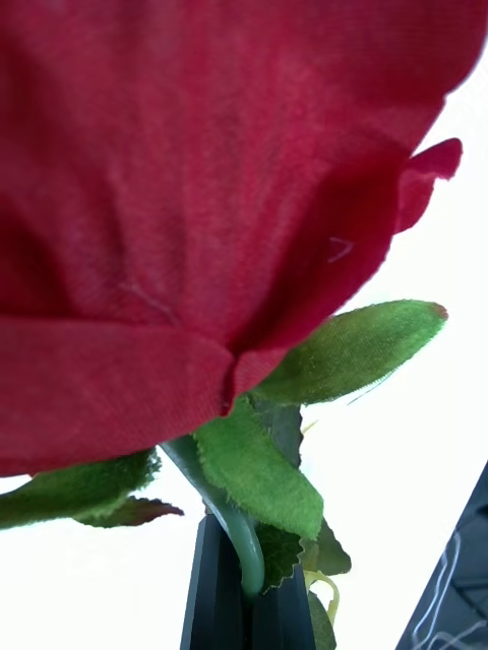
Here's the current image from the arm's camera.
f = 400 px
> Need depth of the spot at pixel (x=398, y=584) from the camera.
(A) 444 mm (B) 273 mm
B
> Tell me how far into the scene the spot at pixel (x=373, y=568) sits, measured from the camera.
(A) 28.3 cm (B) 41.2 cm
A
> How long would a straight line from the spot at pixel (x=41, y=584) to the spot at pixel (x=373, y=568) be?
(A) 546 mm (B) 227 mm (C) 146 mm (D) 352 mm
B
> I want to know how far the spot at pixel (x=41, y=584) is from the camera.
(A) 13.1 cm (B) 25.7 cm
B
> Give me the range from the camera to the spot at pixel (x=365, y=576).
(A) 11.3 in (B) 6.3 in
A
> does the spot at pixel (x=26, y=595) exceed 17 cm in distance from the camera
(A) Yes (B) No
A
